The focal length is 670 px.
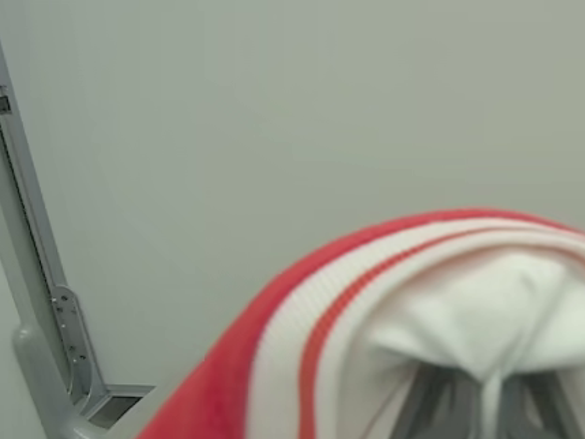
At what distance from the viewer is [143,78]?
87.2cm

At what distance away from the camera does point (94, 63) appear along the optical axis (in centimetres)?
88.5

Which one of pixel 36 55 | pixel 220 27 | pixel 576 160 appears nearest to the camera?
pixel 576 160

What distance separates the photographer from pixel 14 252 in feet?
2.863

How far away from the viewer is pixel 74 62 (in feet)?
2.926

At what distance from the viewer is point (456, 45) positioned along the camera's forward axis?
2.456ft

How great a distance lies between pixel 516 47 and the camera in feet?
2.392

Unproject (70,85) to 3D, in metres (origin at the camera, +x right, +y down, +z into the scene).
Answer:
(-0.254, -0.155, 0.903)

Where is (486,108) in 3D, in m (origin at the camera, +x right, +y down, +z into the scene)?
(0.220, -0.130, 0.760)

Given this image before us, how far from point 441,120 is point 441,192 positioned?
3.37 inches

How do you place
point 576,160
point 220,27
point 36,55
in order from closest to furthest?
point 576,160, point 220,27, point 36,55

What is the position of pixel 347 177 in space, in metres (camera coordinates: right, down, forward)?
(0.067, -0.051, 0.838)

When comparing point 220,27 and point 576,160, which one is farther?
point 220,27

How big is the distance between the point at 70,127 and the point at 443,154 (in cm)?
46.1

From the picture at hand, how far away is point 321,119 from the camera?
0.823 meters

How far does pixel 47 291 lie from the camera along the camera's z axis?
1.020 m

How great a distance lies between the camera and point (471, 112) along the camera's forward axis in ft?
2.515

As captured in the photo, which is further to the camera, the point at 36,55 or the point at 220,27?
the point at 36,55

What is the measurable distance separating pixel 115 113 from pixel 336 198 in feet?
0.924

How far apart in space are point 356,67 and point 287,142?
0.125 m

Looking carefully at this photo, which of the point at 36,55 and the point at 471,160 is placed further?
the point at 36,55

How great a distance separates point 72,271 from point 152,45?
33.7cm

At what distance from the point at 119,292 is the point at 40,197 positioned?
0.508 ft
